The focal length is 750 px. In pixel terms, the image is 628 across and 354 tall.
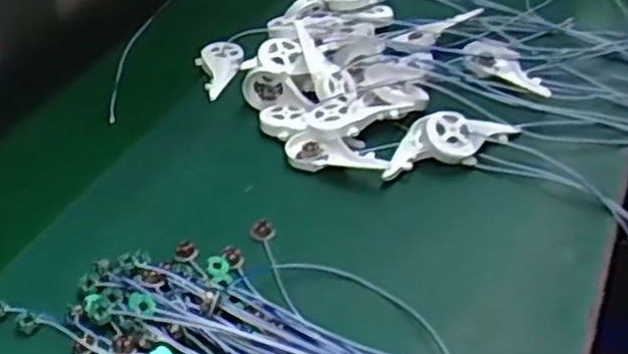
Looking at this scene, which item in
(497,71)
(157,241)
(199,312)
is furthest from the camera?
(497,71)

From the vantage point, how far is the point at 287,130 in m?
0.672

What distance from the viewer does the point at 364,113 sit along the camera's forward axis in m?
0.660

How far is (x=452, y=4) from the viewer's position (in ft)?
2.613

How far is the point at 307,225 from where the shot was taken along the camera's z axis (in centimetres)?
59.6

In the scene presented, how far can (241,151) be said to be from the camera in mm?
657

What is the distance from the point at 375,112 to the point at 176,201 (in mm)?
189

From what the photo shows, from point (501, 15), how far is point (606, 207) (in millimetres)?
262

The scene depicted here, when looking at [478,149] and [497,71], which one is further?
[497,71]

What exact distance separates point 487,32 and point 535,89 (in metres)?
0.106

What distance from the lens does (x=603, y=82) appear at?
74.0 centimetres

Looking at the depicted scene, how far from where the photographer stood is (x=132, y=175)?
0.646 metres

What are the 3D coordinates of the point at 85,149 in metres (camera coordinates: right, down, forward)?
(-0.215, -0.025, 0.677)

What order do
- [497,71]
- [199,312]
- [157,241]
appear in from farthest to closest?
[497,71]
[157,241]
[199,312]

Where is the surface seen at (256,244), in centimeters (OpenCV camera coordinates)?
(-4.5, 5.0, 57.2)

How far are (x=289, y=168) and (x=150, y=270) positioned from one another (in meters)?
0.174

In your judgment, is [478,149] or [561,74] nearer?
[478,149]

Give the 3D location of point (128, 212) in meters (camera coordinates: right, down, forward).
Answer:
(-0.155, 0.030, 0.607)

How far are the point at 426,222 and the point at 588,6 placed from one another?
426 mm

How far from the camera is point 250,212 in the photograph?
596 mm

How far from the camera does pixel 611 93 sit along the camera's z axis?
714mm

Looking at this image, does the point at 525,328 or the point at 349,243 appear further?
the point at 349,243

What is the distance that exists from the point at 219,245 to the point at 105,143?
0.635 ft
